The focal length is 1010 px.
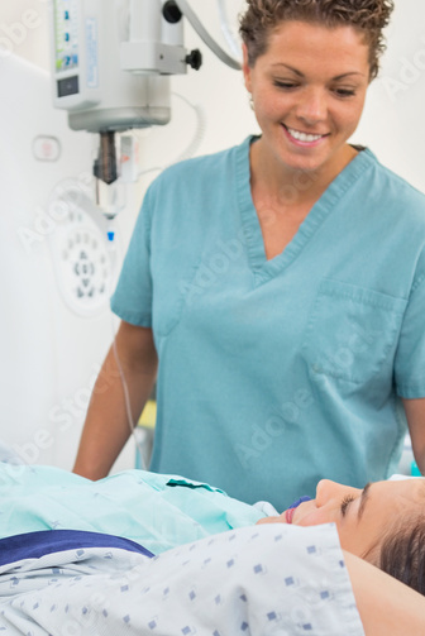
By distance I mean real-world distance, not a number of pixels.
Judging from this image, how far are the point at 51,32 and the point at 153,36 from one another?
21 cm

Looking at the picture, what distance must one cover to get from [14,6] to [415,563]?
3.64 m

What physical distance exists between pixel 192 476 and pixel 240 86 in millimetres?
3200

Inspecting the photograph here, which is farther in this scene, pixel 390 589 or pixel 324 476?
pixel 324 476

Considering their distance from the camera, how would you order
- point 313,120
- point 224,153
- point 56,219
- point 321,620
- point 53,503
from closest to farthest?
point 321,620
point 53,503
point 313,120
point 224,153
point 56,219

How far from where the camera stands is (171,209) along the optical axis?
153 centimetres

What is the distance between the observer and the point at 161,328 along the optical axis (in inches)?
57.7

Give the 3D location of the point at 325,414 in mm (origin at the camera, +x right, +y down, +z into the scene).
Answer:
(153, 130, 1367)

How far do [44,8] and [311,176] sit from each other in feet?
10.2

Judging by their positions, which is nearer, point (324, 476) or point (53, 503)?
point (53, 503)

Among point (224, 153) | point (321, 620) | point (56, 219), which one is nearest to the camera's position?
point (321, 620)

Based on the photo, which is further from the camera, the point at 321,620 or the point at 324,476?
the point at 324,476

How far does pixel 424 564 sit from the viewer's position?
83cm

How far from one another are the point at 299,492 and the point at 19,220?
74 cm

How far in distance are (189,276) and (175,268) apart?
0.09 feet

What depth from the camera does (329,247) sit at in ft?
4.54

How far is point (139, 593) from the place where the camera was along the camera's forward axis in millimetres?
758

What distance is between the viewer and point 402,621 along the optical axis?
28.9 inches

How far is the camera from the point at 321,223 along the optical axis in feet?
4.59

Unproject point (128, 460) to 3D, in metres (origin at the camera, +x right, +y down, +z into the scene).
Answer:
(-0.16, 0.27, 1.91)

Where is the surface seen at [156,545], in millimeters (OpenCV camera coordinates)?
(-61, 246, 1074)

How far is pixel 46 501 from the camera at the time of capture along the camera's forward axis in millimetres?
1077

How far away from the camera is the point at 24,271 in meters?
1.79
